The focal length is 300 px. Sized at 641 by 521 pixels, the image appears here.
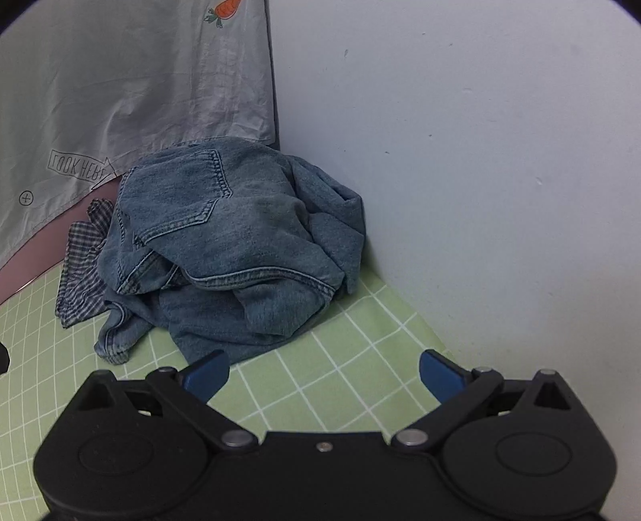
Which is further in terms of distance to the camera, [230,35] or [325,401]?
[230,35]

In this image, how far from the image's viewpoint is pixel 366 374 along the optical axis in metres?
0.24

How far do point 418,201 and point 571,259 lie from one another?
0.12 metres

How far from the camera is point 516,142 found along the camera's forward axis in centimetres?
11.9

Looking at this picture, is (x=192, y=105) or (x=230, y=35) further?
(x=192, y=105)

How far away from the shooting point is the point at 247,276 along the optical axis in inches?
9.43

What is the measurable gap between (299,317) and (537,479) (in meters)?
0.23

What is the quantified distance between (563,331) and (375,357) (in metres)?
0.16

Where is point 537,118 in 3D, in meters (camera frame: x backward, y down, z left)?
(-0.101, -0.076, -0.102)

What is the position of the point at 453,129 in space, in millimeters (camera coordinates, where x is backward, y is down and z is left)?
(-152, -88, -76)

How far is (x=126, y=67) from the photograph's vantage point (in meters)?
0.26

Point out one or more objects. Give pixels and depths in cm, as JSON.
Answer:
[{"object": "wall", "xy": [481, 160], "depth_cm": 14.5}]

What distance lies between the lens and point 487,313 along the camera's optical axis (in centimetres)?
18.9

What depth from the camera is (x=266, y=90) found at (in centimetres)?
32.2

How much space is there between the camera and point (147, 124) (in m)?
0.34

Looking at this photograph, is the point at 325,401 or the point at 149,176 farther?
the point at 149,176

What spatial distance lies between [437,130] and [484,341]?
0.511ft

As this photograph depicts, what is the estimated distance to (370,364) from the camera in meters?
0.25
